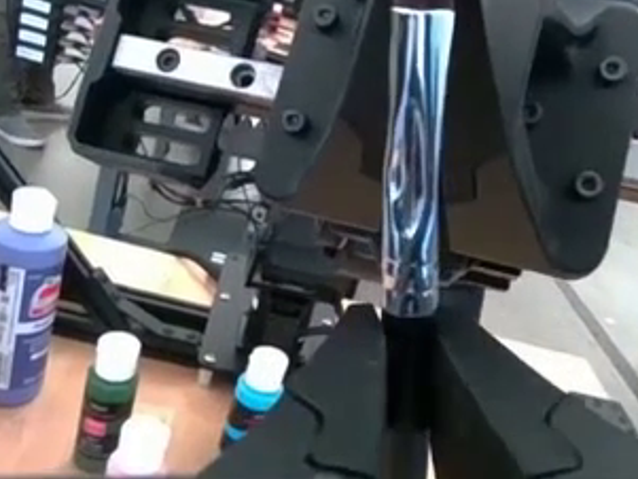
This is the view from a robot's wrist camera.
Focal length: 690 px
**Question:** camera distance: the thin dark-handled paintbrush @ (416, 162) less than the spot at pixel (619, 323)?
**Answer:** yep

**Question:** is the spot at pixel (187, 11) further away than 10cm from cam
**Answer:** yep

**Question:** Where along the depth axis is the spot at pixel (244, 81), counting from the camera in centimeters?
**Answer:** 17.4cm

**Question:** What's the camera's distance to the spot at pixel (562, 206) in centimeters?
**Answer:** 13.3cm

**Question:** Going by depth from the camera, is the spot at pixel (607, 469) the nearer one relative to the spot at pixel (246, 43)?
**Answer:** yep

